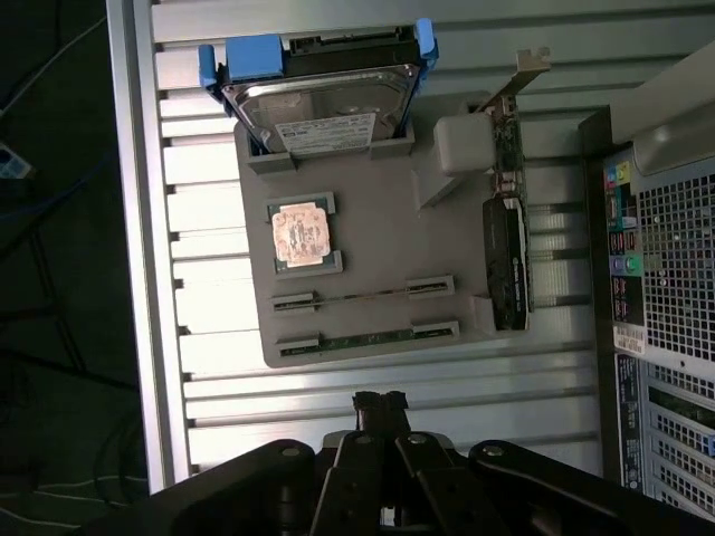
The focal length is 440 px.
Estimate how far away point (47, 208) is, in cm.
116.1
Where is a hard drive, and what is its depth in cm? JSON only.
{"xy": [325, 106], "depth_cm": 24.5}
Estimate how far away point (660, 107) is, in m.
0.27
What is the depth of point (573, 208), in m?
0.37
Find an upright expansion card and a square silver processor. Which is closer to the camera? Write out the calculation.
Upright expansion card: pixel (508, 257), depth ≈ 29.1 cm
Square silver processor: pixel (303, 233), depth ≈ 34.7 cm
Depths: 29.1 < 34.7
Closer to the camera: upright expansion card
